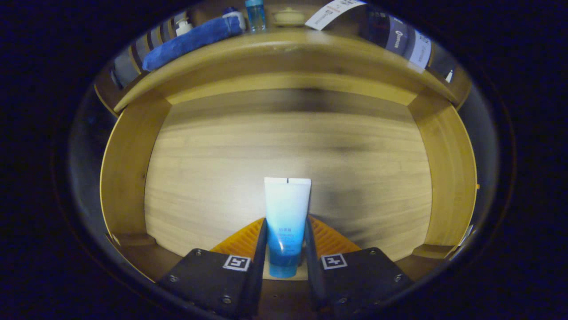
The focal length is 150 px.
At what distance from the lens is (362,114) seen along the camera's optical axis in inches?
7.62

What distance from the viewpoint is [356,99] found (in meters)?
0.203

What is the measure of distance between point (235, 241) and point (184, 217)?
11.1 centimetres

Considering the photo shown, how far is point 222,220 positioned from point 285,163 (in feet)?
0.359

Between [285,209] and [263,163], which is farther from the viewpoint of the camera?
[263,163]

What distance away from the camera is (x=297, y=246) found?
12.2cm

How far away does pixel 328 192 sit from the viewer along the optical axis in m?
0.161

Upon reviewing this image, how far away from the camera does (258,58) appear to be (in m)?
0.140

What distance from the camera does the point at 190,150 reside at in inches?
6.99

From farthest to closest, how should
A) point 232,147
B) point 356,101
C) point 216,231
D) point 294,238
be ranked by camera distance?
point 356,101 > point 232,147 > point 216,231 > point 294,238

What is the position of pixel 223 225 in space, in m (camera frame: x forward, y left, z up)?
(0.147, 0.074, -0.080)

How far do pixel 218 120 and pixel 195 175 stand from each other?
9.9 cm

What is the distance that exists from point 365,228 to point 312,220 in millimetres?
79

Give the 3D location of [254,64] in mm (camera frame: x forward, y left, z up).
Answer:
(152, 45, 163)

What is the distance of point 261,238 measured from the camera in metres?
0.104

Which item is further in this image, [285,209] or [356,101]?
[356,101]

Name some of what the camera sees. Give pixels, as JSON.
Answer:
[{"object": "rolled blue towel", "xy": [193, 40]}, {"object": "tube", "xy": [286, 222]}, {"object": "open drawer", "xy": [128, 164]}, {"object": "tabletop", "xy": [284, 42]}]

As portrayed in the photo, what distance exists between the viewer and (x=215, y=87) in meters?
0.194
